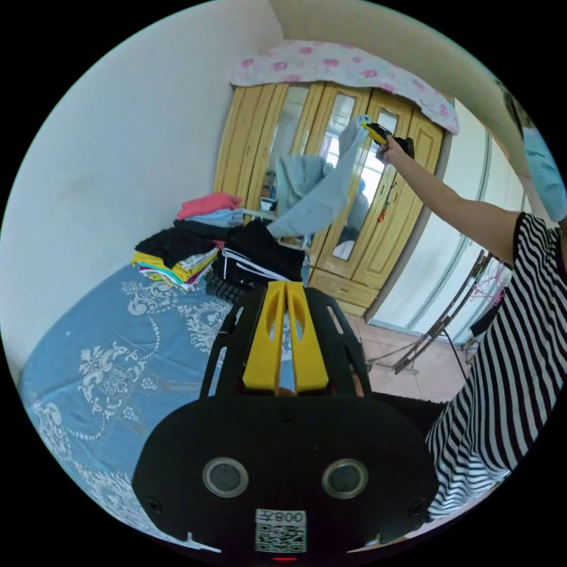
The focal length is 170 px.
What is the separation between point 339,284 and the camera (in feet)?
5.943

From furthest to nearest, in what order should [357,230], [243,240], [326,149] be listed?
[357,230] → [326,149] → [243,240]

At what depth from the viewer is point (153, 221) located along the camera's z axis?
0.866 m

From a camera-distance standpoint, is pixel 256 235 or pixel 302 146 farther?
pixel 302 146

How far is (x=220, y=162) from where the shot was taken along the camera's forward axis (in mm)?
1185

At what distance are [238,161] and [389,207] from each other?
144.4 centimetres

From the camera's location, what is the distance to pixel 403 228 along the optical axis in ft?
4.331

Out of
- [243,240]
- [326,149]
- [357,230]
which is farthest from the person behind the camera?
[357,230]

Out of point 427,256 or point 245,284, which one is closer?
point 245,284

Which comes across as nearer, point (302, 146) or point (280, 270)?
point (280, 270)

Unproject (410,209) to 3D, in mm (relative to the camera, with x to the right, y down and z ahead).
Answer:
(1189, -753, 1201)

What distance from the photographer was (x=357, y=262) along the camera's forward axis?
1618 millimetres

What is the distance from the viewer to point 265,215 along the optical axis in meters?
1.325

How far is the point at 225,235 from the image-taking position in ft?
3.352

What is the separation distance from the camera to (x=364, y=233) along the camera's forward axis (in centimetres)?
143.5

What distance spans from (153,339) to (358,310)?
2064 mm

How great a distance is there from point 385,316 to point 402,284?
47.6cm

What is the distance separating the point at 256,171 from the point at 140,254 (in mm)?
1165

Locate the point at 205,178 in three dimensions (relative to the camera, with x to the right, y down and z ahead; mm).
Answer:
(-695, -967, 1161)

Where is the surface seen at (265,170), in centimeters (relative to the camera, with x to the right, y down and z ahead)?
(-17.6, -104.6, 125.3)

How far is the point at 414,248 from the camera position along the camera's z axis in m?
1.305

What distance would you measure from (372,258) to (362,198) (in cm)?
61.4

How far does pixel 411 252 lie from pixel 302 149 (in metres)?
1.416
